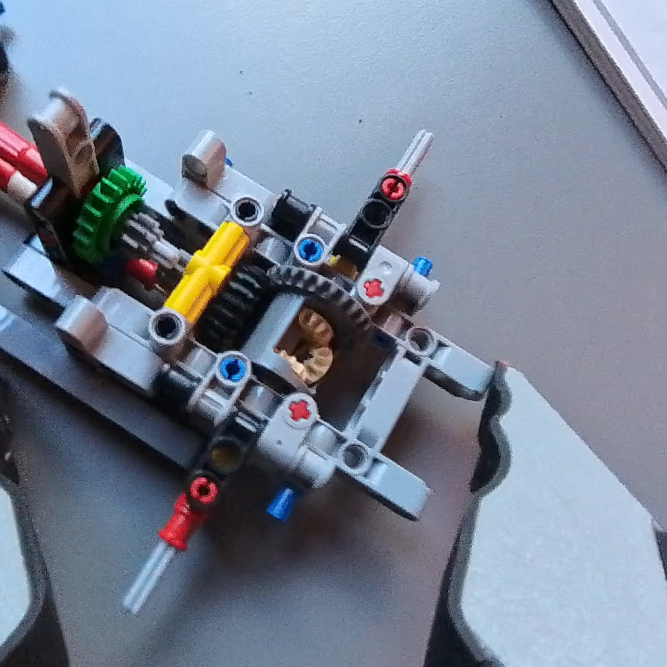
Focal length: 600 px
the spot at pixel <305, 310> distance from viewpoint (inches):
5.2
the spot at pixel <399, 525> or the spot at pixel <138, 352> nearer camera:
spot at pixel <138, 352>
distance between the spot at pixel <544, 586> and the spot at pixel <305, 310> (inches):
2.9
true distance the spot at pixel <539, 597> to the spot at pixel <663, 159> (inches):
6.1
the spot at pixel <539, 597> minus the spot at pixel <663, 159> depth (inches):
-4.6
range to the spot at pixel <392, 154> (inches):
6.9
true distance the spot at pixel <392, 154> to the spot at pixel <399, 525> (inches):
3.9
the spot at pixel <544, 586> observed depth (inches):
3.1
